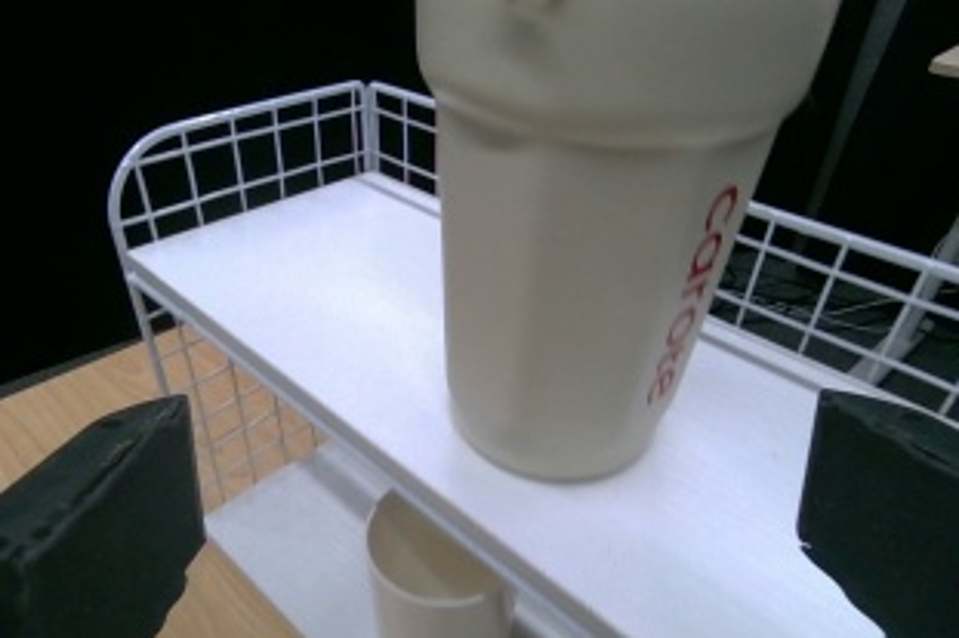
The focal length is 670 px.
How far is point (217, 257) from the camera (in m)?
0.305
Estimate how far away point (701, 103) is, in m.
0.125
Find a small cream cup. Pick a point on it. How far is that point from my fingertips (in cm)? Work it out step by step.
Where the fingertips would meet: pixel (496, 408), depth ≈ 11.2 cm
Small cream cup: pixel (439, 627), depth ≈ 27.4 cm
Ahead = object depth − fingertip depth = 27.4 − 11.2 = 16.2 cm
Right of the fingertips ≈ -1.0 cm
Down from the fingertips ≈ 9.9 cm
Total distance = √(ahead² + right² + down²) = √(16.2² + (-1.0)² + 9.9²) = 19.0 cm
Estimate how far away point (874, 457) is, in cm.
7.8
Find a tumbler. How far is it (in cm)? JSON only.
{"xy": [593, 278], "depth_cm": 15.3}
